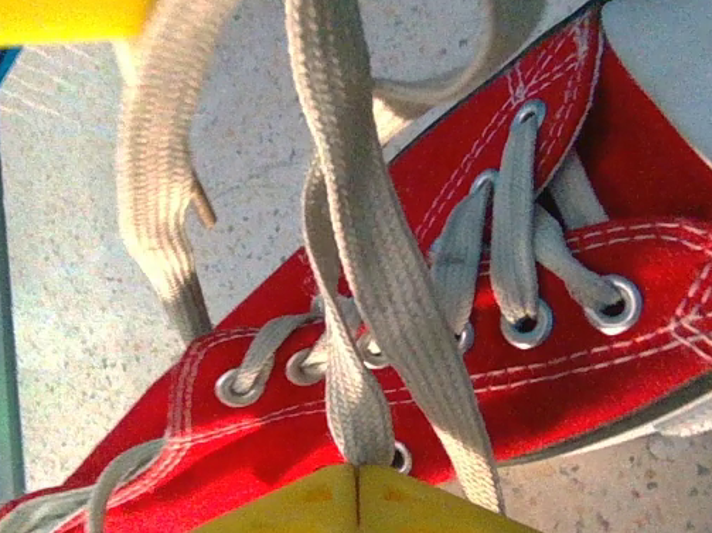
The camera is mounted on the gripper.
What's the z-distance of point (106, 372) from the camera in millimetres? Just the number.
262
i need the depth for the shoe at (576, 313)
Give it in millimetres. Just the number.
98
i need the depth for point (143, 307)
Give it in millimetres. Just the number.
255
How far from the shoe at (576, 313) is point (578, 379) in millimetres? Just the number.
12
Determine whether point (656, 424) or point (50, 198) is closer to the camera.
point (656, 424)
